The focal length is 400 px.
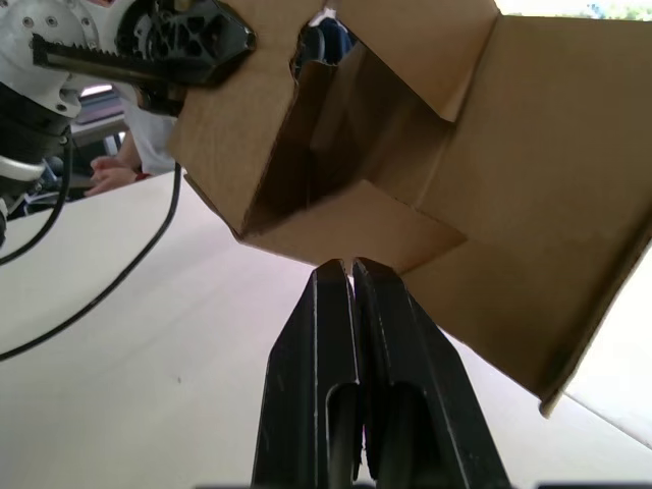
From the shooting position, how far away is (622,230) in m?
0.092

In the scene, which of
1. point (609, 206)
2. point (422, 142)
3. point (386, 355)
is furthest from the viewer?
point (422, 142)

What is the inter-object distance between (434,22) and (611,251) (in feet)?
0.255

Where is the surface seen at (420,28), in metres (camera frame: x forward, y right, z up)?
(0.114, 0.026, 0.062)

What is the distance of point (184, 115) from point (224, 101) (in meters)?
0.043

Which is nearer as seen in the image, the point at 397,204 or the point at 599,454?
the point at 397,204

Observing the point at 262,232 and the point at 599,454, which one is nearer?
the point at 262,232

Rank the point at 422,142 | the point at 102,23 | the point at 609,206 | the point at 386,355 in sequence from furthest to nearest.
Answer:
1. the point at 102,23
2. the point at 422,142
3. the point at 609,206
4. the point at 386,355

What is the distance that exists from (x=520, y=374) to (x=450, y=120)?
0.259ft

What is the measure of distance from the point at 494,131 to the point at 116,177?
3.166ft

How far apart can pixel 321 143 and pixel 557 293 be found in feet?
0.432

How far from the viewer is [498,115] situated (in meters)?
0.120

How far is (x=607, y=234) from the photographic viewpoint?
0.095 m

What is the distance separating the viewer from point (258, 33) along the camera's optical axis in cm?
11.9

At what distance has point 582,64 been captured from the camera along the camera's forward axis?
0.342 feet

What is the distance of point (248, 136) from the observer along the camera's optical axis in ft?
0.376

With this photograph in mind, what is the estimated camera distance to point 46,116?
23.8 centimetres

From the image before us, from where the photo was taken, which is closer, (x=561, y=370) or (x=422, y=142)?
(x=561, y=370)

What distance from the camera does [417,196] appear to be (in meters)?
0.139

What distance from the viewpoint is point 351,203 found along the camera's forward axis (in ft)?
0.381

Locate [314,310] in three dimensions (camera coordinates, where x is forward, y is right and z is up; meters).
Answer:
(0.073, -0.003, -0.012)

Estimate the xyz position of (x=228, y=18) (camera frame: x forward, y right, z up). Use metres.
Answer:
(0.126, -0.032, 0.072)
